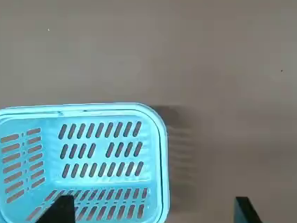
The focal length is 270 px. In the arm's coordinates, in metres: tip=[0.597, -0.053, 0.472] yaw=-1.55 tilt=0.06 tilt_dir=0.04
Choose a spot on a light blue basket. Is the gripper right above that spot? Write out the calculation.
Light blue basket: at (162, 151)
Going straight down, the gripper lands at: (170, 120)
Error right in the picture ~ -0.011 m
Error up in the picture ~ -0.035 m
Picture right, in the arm's axes = (cos(yaw), sin(yaw)) = (cos(-1.55), sin(-1.55)) = (0.021, -1.000)
Picture up, in the arm's axes = (-sin(yaw), cos(yaw)) = (1.000, 0.021)
Move = error right * picture right + error up * picture up = -0.011 * (0.021, -1.000) + (-0.035) * (1.000, 0.021) = (-0.035, 0.010) m
New position = tip + move = (0.597, -0.053) + (-0.035, 0.010) = (0.562, -0.043) m
Length of the move = sqrt((-0.035)**2 + 0.010**2) = 0.036 m
Lined up (within 0.02 m)? 0.036 >= 0.02, so no
